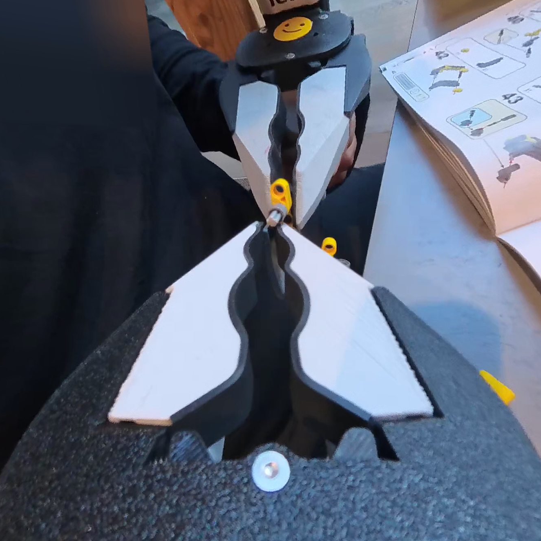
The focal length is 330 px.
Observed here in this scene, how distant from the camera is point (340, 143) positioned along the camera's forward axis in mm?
162

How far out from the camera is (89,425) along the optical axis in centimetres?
6.3

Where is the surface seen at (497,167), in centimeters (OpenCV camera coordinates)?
(11.9, -5.5, 16.9)

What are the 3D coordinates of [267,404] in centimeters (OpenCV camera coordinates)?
(-0.2, 9.8, 24.6)

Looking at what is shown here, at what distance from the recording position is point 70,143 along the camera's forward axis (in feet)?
0.60

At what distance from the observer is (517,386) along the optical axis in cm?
15.0

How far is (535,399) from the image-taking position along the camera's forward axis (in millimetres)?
146

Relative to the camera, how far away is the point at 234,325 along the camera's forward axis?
0.08 metres

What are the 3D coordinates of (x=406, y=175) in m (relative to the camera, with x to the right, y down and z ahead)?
(0.093, -0.066, 0.222)

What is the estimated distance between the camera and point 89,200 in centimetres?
18.9

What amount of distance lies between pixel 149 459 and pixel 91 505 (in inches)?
0.41

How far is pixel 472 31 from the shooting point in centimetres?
24.8

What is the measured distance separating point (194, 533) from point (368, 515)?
0.080 feet

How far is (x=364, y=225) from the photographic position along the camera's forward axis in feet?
0.83
